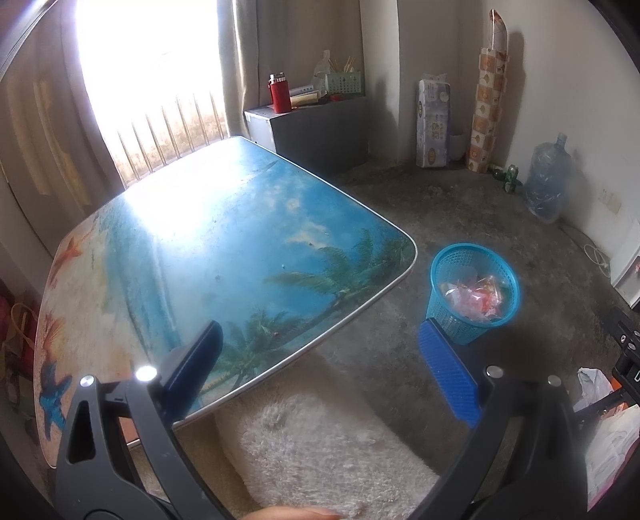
(1) Determine whether the concrete floor at pixel (460, 208) is positioned farther from the camera than the table at pixel (224, 248).
Solution: Yes
(2) How far away does the spot at (339, 145) sit from the point where this was shot?
Solution: 1185mm
(3) Which is the more distant of the spot at (367, 392) and the spot at (261, 266)?
Solution: The spot at (367, 392)
